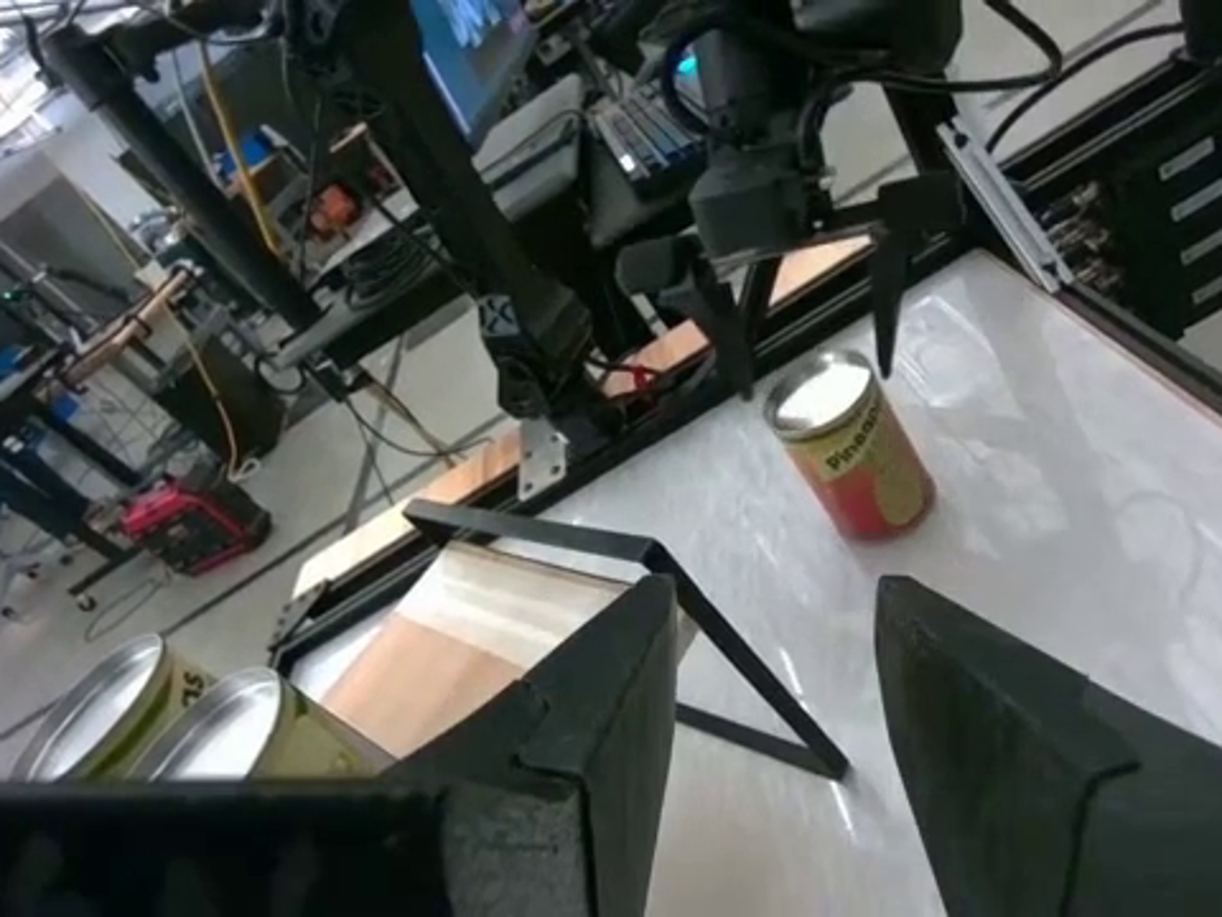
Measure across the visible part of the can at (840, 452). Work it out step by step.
True size ≈ 5.9 cm
Edge pixels: (802, 474), (896, 423)
Size in the image = √((896 - 802)² + (474 - 423)²) = 107 px
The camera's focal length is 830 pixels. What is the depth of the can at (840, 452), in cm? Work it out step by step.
Depth = focal length × true size / size in the image = 830 × 5.9 / 107 = 45.8 cm
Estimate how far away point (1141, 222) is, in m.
0.671
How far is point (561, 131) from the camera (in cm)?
113.5
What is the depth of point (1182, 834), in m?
0.048
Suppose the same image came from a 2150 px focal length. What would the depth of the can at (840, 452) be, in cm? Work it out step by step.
Depth = focal length × true size / size in the image = 2150 × 5.9 / 107 = 118.6 cm
